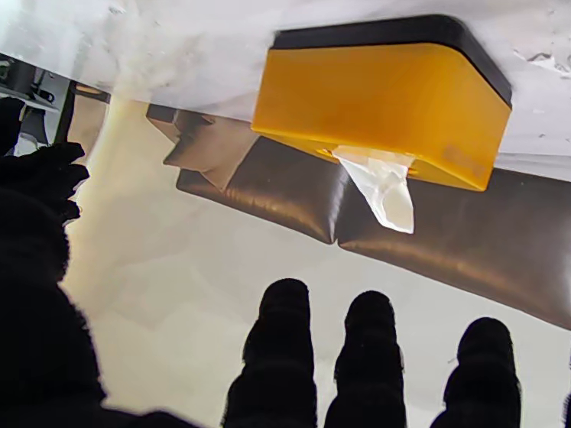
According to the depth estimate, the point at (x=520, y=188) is fifty-five centimetres from the camera.
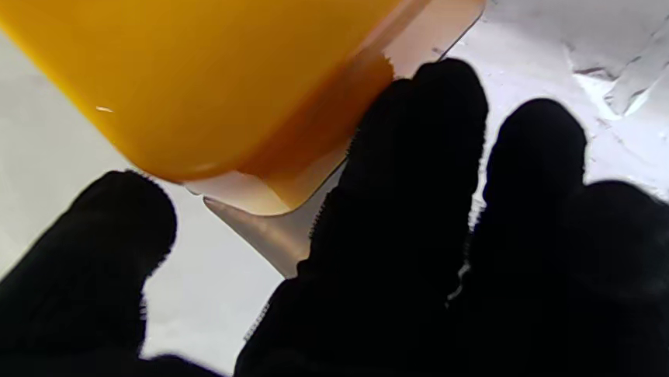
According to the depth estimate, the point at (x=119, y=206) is eleven centimetres from the camera.
